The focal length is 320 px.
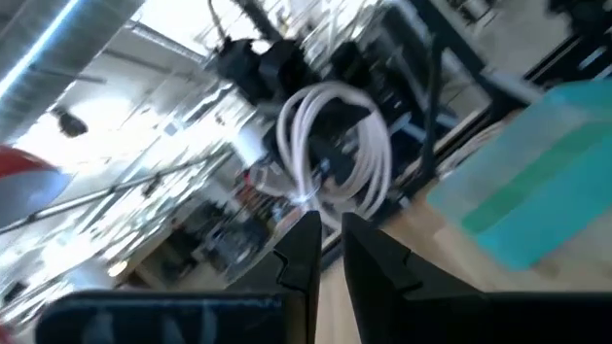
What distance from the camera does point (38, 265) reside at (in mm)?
4214

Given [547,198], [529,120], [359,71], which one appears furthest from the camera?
[529,120]

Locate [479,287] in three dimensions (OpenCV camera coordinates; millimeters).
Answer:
(211, 141, 378)

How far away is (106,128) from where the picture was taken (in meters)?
4.17

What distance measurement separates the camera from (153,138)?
501.8cm

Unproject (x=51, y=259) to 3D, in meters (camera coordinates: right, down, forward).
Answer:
(-3.493, 1.207, 4.284)

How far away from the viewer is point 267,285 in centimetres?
6.0

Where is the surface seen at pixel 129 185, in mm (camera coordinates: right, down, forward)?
(-2794, 209, 4985)

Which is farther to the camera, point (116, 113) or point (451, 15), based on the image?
point (116, 113)

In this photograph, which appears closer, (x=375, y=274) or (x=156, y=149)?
(x=375, y=274)

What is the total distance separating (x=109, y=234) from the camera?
189.58 inches

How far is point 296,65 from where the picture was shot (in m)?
0.39

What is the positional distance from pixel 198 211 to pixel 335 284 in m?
4.90

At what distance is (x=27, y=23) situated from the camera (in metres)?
2.11

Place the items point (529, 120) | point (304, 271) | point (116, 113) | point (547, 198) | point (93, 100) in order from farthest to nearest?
point (116, 113), point (93, 100), point (529, 120), point (547, 198), point (304, 271)

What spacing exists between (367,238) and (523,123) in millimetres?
535

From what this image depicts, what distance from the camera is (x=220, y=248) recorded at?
5.27m

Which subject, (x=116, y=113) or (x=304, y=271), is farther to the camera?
(x=116, y=113)

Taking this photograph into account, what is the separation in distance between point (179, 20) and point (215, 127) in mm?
1782

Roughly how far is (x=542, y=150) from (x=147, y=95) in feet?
15.33

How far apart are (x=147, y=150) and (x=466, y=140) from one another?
5.18 meters

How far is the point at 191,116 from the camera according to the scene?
5005 mm

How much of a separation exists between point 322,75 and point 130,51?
12.667 feet
